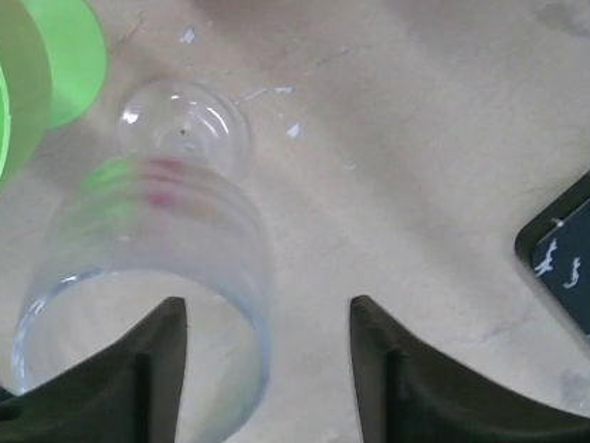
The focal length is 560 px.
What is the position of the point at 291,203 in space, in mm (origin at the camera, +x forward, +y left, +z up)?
(313, 2, 10)

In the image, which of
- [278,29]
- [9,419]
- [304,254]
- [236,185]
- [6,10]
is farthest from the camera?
[304,254]

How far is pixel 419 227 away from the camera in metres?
0.33

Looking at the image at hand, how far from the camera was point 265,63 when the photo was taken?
0.939ft

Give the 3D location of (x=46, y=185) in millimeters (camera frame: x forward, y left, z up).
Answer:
(289, 131, 19)

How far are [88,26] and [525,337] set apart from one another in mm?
320

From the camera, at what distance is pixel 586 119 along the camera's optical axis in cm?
32.4

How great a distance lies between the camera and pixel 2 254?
297 millimetres

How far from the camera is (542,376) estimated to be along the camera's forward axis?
382 mm

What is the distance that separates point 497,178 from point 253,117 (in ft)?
0.48

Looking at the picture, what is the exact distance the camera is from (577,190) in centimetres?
33.1

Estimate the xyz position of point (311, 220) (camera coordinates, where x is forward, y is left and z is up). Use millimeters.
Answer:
(318, -9, 0)

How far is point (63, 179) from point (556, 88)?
0.895 feet

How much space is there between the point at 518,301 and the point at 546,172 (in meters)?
0.08

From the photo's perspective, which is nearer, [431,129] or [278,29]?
[278,29]

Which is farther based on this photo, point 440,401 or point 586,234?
point 586,234

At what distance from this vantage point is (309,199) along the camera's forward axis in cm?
31.4

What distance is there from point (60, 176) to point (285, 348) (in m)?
0.17

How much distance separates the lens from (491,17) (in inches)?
11.69

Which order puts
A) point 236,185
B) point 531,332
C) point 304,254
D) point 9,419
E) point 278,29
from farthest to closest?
point 531,332 > point 304,254 > point 236,185 > point 278,29 > point 9,419

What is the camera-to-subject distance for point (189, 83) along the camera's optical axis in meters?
0.28

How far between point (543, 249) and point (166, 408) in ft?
0.90

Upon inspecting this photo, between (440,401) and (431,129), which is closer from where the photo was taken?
(440,401)
